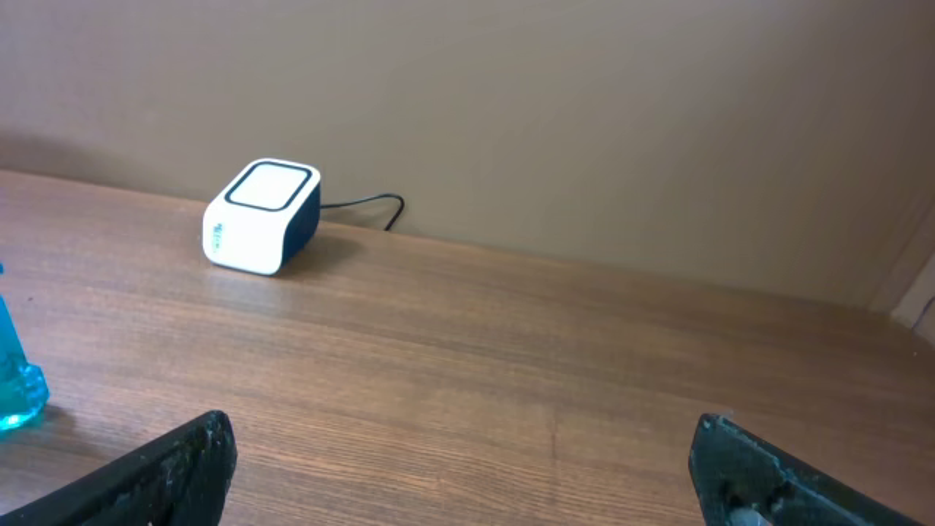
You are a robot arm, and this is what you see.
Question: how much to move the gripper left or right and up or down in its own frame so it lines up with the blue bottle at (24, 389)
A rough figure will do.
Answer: The gripper should go 27 cm left and 12 cm down.

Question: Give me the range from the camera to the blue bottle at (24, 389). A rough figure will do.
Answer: 28 cm or so.

